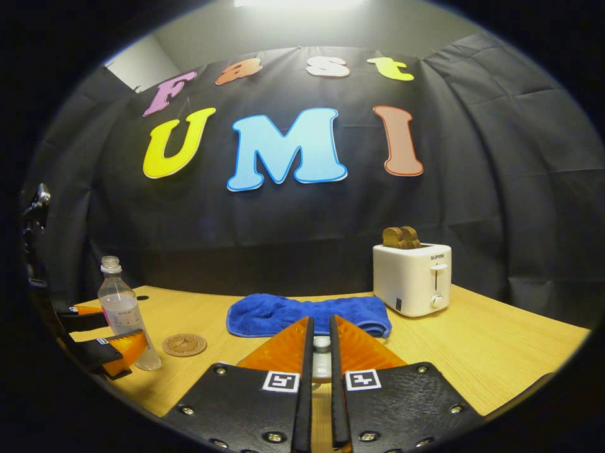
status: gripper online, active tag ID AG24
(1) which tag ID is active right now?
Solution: Tag ID AG24
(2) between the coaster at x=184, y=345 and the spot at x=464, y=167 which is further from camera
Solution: The spot at x=464, y=167.
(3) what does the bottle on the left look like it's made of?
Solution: It looks like clear plastic.
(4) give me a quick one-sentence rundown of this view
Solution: A gripper faces a wooden table with a bottle, a round brown coaster, a blue towel and a white toaster holding bread, with colourful letters on a black backdrop behind.
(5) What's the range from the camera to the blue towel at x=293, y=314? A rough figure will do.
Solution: 0.38 m.
